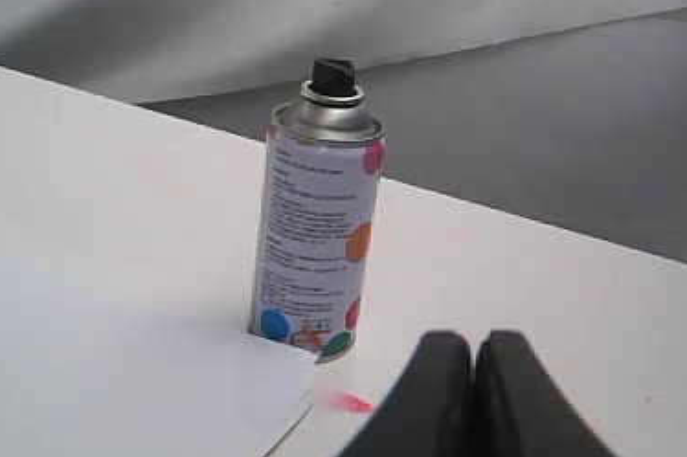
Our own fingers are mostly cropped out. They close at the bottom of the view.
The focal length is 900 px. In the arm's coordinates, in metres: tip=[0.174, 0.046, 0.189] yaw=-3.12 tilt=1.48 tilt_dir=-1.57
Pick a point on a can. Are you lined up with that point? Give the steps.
Can: at (316, 234)
Spot straight below the gripper: below the picture
Gap right in the picture ≈ -0.045 m
Gap up in the picture ≈ 0.311 m
Picture right, in the arm's axes = (cos(yaw), sin(yaw)) = (cos(-3.12), sin(-3.12)) = (-1.000, -0.022)
Picture up, in the arm's axes = (-sin(yaw), cos(yaw)) = (0.022, -1.000)
Move = gap right × picture right + gap up × picture up = -0.045 × (-1.000, -0.022) + 0.311 × (0.022, -1.000) = (0.052, -0.310) m
New position = tip + move = (0.174, 0.046) + (0.052, -0.310) = (0.226, -0.264) m
Length of the move = √(0.052² + (-0.310)²) = 0.314 m
Lined up (within 0.02 m)? 0.314 ≥ 0.02, so no
